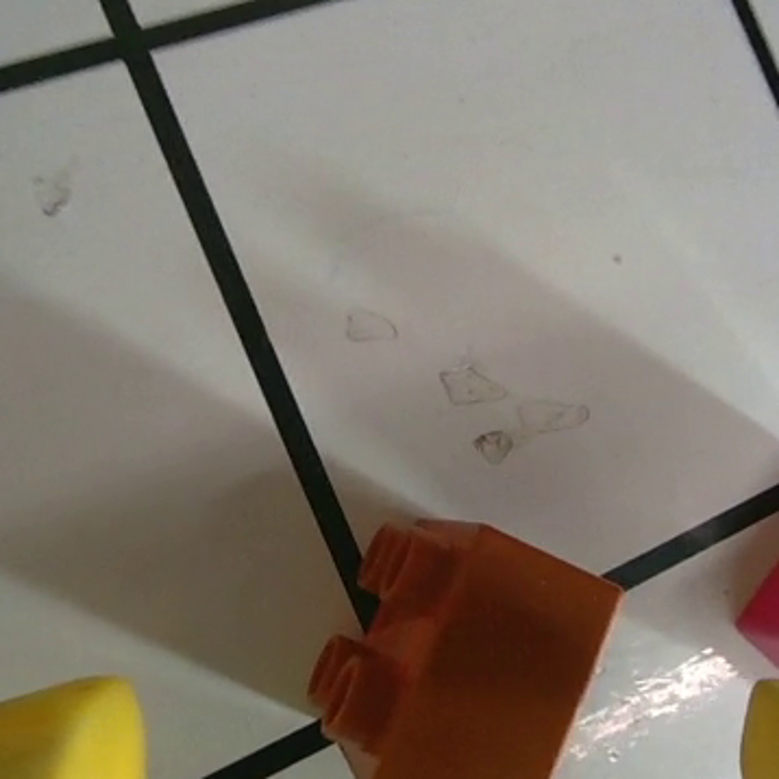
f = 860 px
To point right at the orange-brown lego at column 464, row 682, I need to shift 0.3 cm to the right and 0.4 cm up.
